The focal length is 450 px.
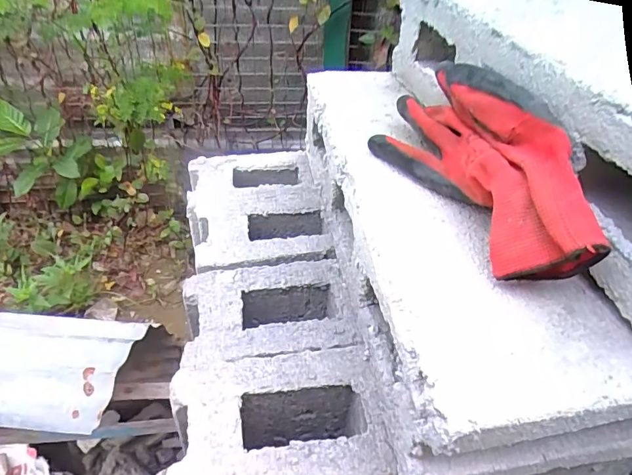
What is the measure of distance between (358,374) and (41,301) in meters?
1.301

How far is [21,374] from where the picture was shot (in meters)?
0.907

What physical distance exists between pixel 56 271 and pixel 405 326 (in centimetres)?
136.9

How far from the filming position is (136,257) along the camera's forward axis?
1.582 m

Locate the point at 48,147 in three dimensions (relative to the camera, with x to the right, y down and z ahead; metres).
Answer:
(-0.889, -0.297, 1.479)

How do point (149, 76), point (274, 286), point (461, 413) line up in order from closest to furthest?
point (461, 413), point (274, 286), point (149, 76)

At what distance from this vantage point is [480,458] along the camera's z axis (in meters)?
0.254

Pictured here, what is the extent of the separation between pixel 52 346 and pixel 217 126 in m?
0.903

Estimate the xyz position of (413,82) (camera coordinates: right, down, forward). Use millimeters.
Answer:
(96, -154, 441)

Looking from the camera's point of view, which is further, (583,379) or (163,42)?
(163,42)

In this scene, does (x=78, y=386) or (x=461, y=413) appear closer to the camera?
(x=461, y=413)

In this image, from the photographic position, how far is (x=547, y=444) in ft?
0.869

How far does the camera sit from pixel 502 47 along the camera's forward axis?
1.002ft

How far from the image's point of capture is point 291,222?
0.466 m

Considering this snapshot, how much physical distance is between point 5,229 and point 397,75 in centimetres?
167.4

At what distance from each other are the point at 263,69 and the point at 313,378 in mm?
1338

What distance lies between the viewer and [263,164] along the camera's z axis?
20.68 inches

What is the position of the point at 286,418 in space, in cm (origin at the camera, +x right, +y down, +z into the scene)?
(-2.3, 14.0, 34.4)

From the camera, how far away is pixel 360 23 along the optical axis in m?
1.354

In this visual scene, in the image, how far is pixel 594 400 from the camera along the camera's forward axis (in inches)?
8.39

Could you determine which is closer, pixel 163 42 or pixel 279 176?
pixel 279 176

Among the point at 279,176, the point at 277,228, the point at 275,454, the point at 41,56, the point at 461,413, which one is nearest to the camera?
the point at 461,413

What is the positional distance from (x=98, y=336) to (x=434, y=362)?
0.916 meters
